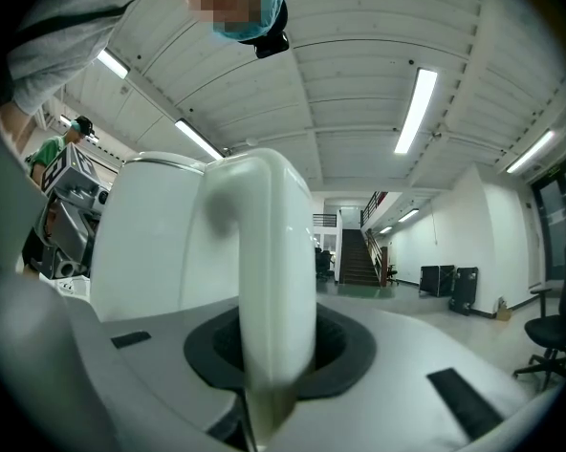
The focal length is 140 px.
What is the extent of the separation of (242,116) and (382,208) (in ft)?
13.847

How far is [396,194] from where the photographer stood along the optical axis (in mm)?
2853

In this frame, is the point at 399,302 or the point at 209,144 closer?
the point at 209,144

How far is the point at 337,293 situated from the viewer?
119.08 inches

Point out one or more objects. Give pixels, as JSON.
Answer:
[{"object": "curved white handle", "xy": [269, 265]}]

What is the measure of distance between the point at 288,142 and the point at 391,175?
2.169 m

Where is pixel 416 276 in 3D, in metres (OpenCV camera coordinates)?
(3.674, 1.446, 3.014)

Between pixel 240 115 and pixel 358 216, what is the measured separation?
541.0 centimetres

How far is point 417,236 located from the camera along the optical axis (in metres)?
3.121

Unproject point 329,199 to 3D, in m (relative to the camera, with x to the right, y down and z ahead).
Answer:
(1.915, -1.103, 5.714)

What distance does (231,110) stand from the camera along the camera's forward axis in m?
1.623

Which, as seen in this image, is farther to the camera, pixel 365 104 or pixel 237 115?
pixel 237 115

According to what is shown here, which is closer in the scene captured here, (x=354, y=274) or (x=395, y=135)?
(x=395, y=135)

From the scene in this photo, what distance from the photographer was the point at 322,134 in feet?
6.176

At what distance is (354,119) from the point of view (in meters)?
1.508

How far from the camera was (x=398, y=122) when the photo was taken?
132.2cm

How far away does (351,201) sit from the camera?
534.8cm

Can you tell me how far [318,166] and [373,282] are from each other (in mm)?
3566
